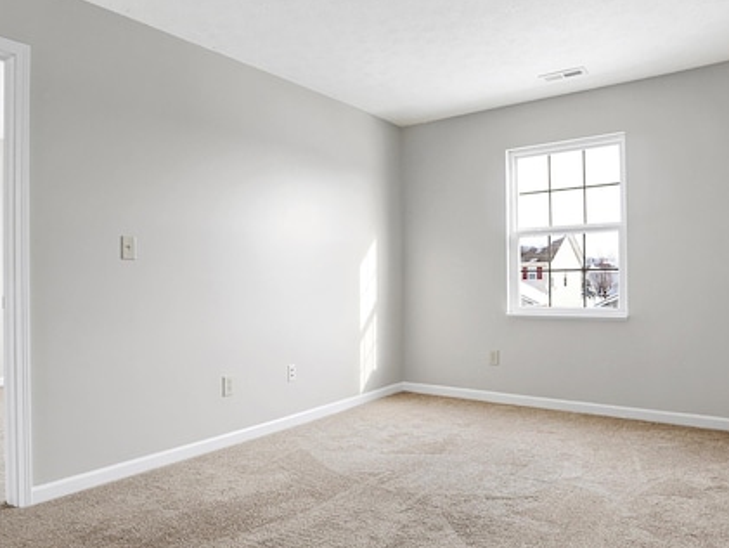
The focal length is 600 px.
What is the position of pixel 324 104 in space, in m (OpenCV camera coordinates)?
(-0.33, -1.35, 4.76)

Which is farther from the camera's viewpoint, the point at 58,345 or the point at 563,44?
the point at 563,44

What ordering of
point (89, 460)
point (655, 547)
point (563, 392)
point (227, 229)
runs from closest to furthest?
point (655, 547), point (89, 460), point (227, 229), point (563, 392)

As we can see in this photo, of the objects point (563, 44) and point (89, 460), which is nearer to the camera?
point (89, 460)

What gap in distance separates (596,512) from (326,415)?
2.28 metres

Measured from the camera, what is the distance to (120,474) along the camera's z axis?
3.06 metres

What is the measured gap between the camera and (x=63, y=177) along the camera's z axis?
2845 millimetres

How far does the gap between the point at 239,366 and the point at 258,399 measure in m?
0.30

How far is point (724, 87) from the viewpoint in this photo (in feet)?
14.1

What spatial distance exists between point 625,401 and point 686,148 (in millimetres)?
1871

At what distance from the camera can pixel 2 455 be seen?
3.49 metres

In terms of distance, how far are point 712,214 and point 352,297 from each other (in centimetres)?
265

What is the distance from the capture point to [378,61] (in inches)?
159

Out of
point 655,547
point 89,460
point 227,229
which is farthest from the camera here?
point 227,229

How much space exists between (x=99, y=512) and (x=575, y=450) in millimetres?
2729

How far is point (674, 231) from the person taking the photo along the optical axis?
176 inches

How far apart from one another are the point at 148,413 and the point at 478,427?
2.30m

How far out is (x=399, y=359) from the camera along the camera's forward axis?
18.6 feet

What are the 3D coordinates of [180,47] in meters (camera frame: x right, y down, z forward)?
(-1.11, -1.36, 3.51)

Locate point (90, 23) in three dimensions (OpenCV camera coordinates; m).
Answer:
(-1.43, -1.30, 3.00)

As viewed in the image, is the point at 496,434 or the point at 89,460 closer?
the point at 89,460

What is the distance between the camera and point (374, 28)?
352 centimetres

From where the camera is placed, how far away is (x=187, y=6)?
312 cm
